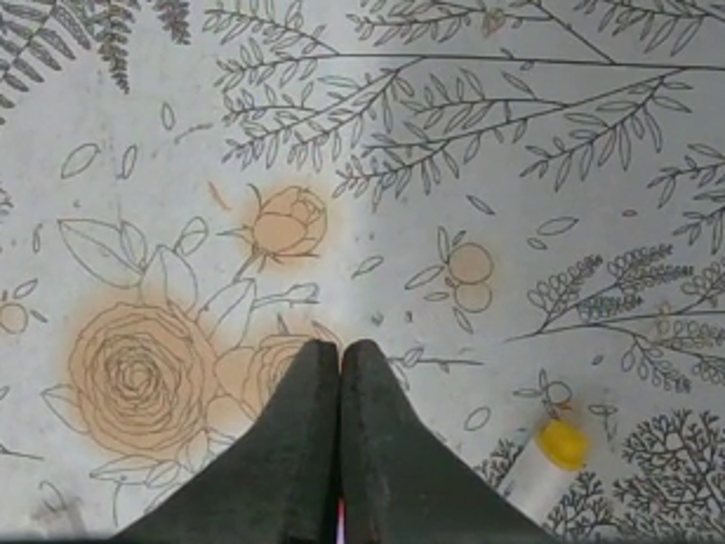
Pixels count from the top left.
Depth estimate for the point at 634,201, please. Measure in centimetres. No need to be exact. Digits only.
23
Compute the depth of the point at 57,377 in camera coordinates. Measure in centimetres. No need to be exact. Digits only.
27
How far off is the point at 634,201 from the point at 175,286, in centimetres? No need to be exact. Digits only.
11
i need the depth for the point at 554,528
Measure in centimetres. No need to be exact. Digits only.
25
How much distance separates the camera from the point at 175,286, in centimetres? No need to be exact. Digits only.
25
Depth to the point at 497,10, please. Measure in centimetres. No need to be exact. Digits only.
23
